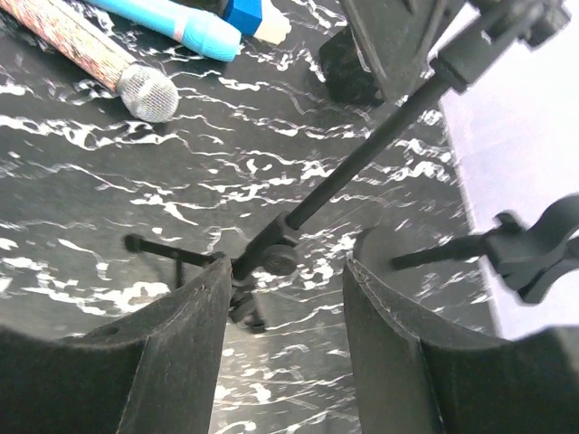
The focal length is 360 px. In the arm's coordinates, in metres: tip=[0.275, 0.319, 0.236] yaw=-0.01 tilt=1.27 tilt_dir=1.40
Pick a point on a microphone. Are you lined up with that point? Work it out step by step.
Microphone: pixel (149, 95)
Spot straight below the gripper: (179, 315)
Offset right in the image ≈ -0.060 m
Offset up in the image ≈ 0.190 m
Image right, in the arm's axes = (cos(yaw), sin(yaw)) = (cos(-0.01), sin(-0.01)) = (1.000, -0.010)
Image up, in the arm's axes = (-sin(yaw), cos(yaw)) = (0.010, 1.000)
Move = offset right · image right + offset up · image up = -0.060 · (1.000, -0.010) + 0.190 · (0.010, 1.000) = (-0.058, 0.191) m
Goal = tip + move = (0.275, 0.319) + (-0.058, 0.191) = (0.217, 0.510) m
Length of the move = √((-0.058)² + 0.191²) = 0.200 m
Lined up (within 0.02 m)? 0.200 ≥ 0.02, so no
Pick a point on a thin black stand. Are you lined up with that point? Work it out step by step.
Thin black stand: pixel (463, 61)
Spot straight below the gripper: (179, 315)
Offset right in the image ≈ 0.044 m
Offset up in the image ≈ 0.073 m
Image right, in the arm's axes = (cos(yaw), sin(yaw)) = (cos(-0.01), sin(-0.01)) = (1.000, -0.010)
Image up, in the arm's axes = (-sin(yaw), cos(yaw)) = (0.010, 1.000)
Move = offset right · image right + offset up · image up = 0.044 · (1.000, -0.010) + 0.073 · (0.010, 1.000) = (0.045, 0.073) m
Goal = tip + move = (0.275, 0.319) + (0.045, 0.073) = (0.320, 0.392) m
Length of the move = √(0.045² + 0.073²) = 0.086 m
Lined up (within 0.02 m)? 0.086 ≥ 0.02, so no
